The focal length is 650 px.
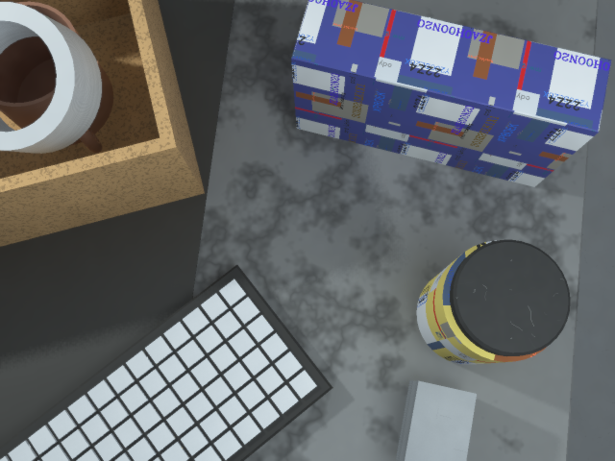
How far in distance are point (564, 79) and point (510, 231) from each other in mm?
157

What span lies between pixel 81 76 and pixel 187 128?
138 millimetres

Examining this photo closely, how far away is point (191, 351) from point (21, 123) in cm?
23.5

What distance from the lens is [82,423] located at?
1.713 feet

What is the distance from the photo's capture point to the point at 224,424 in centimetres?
51.7

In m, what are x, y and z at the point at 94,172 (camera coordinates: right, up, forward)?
(-0.153, 0.042, 0.465)

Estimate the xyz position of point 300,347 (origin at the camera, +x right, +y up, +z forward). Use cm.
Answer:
(-0.6, -9.6, 53.4)

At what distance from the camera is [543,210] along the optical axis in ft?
1.87

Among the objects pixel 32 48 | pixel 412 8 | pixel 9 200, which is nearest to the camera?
pixel 9 200

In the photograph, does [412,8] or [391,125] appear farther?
[412,8]

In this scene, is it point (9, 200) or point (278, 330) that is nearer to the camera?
point (9, 200)

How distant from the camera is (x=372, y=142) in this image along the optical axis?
57.4cm

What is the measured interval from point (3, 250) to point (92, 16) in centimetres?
22.9

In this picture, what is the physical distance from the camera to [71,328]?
0.55 meters

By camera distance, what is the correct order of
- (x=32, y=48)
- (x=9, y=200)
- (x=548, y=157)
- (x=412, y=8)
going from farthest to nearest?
(x=412, y=8), (x=32, y=48), (x=548, y=157), (x=9, y=200)

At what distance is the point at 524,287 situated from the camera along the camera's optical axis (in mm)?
416

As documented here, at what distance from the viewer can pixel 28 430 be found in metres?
0.52

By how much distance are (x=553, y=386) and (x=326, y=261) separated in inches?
8.50

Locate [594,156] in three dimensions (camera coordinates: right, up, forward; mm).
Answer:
(611, 159, 1380)

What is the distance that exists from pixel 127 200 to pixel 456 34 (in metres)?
0.29

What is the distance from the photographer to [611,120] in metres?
1.40

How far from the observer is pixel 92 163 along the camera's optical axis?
0.46 metres

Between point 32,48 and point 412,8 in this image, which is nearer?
point 32,48
